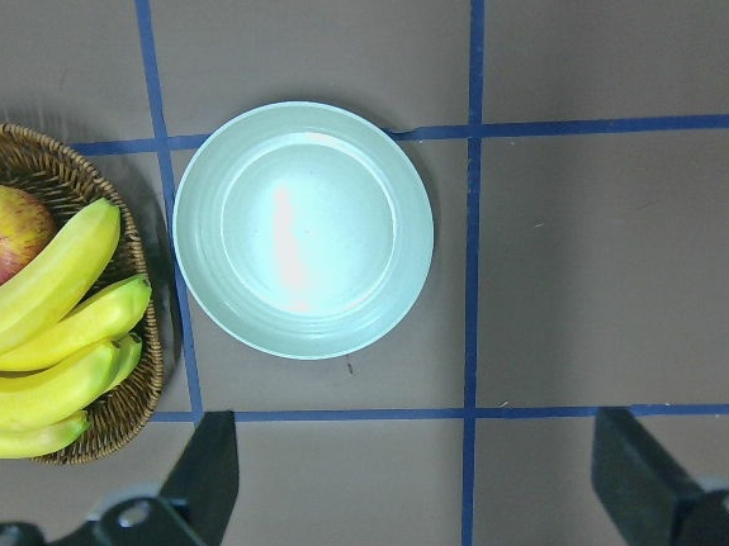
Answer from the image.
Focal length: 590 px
Question: Answer this for the image: point (145,539) closer to the camera than point (435,137)? Return a boolean.
Answer: true

Question: Answer this for the image: point (94,333) closer to the camera than point (151,471)? Return a boolean.
Answer: true

Question: From where this photo was taken, how far away is point (288,342)? Answer in mm.
Answer: 479 mm

Question: is point (438,442) closer than 300 mm to the camera
Return a boolean.
Answer: false

Question: How far into the scene is point (230,267), counting from the camera? Answer in mm.
Answer: 473 mm

Question: How distant is point (94,333) from point (435,137)? Answer in mm.
Answer: 291 mm

